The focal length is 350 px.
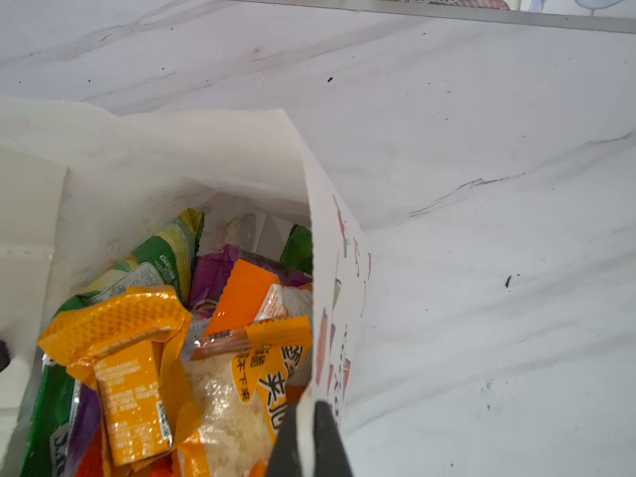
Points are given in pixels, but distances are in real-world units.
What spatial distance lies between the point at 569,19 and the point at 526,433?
1.604ft

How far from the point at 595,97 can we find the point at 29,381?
593 millimetres

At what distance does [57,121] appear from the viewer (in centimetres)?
14.4

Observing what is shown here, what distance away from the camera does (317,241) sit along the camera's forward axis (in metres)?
0.098

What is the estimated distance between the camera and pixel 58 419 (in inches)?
7.10

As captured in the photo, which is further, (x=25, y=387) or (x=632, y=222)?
(x=632, y=222)

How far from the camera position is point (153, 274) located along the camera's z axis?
0.697 feet

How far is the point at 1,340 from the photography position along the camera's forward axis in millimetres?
155

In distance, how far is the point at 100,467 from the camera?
150 millimetres

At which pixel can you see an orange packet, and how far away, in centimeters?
[136, 365], 14.8 centimeters

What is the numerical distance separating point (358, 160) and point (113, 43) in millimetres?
407

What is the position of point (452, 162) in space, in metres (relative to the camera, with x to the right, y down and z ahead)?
(0.161, -0.087, 0.427)

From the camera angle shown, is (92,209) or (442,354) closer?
(92,209)

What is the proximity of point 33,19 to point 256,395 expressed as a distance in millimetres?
687

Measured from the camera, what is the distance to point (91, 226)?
19.1 centimetres

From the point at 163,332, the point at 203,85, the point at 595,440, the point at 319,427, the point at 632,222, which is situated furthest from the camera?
the point at 203,85

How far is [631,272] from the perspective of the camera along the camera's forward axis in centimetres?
38.8

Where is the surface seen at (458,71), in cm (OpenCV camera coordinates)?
(18.1, -20.3, 45.4)
